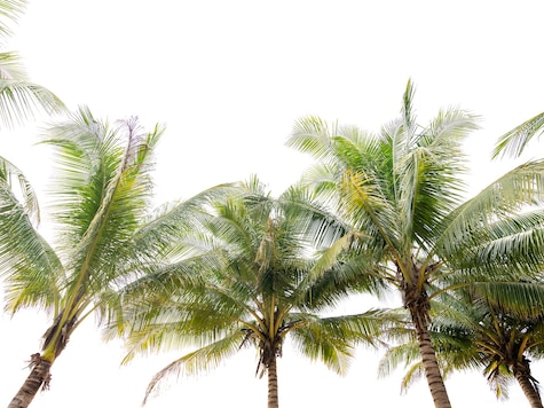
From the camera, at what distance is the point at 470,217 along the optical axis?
872cm

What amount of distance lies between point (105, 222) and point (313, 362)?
8.29 meters

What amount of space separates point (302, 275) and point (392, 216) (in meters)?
2.91

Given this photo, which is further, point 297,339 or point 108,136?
point 297,339

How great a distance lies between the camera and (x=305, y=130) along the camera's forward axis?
1154cm

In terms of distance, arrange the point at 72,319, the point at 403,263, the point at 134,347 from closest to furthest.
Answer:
the point at 72,319 → the point at 403,263 → the point at 134,347

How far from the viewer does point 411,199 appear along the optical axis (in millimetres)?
9407

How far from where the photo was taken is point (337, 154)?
11.1 m

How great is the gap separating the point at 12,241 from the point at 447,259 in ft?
25.9

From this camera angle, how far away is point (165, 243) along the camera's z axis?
29.3ft

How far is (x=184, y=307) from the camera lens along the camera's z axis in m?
10.7

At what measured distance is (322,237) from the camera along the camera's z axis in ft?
35.5

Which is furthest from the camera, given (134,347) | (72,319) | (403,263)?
(134,347)

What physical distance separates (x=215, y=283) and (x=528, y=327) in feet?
27.2

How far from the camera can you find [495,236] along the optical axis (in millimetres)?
9717

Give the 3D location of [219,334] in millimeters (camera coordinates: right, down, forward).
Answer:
(-1330, 3292, 11964)

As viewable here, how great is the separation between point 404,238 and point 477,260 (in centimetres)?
153

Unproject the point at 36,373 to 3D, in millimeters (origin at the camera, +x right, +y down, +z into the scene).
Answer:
(-3720, 2664, 7541)

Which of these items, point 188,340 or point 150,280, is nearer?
point 150,280

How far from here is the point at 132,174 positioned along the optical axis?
338 inches

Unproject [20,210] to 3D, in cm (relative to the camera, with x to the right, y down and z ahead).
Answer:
(-393, 10, 743)

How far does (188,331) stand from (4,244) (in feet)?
16.4

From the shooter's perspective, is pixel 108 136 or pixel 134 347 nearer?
pixel 108 136
